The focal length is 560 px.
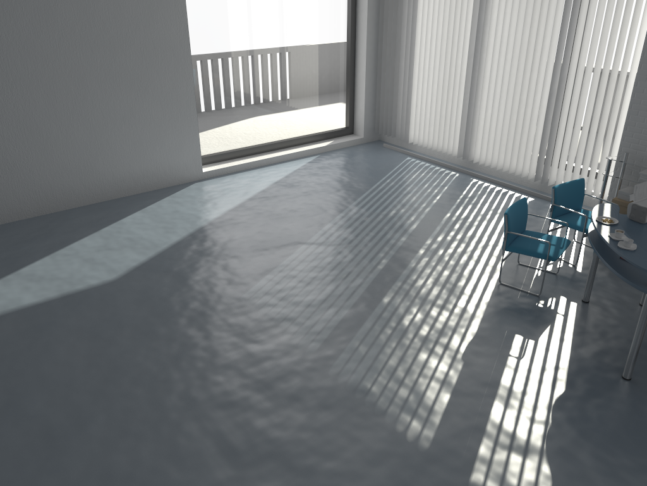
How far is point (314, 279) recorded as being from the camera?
17.6 feet

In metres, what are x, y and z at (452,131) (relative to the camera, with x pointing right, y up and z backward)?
(1.92, 1.64, -8.31)

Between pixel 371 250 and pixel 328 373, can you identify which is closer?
pixel 328 373

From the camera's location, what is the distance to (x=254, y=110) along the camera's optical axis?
8.44 m

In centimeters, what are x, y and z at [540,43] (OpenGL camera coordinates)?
(266, 245, -688)

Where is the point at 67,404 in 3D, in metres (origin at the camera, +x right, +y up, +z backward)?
(-1.74, -1.10, -3.82)

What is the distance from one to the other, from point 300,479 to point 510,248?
2.93 m

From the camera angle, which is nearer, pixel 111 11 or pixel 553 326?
pixel 553 326

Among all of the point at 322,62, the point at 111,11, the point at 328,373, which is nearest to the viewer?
the point at 328,373

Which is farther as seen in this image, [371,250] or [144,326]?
[371,250]

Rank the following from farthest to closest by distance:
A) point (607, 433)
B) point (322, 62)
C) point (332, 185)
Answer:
point (322, 62), point (332, 185), point (607, 433)

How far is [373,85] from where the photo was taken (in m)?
9.26

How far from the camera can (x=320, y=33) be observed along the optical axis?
866 cm

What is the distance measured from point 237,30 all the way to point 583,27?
14.6 feet

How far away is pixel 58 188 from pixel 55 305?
237cm

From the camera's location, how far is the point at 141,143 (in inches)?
284

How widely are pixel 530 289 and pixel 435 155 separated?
4.08 m

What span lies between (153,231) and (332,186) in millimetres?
2530

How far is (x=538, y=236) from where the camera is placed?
17.3ft

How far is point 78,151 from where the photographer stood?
22.3 feet

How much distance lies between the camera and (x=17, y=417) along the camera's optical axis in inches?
146

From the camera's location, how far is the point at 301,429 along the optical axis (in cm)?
361

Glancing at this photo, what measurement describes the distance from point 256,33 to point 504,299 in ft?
17.3
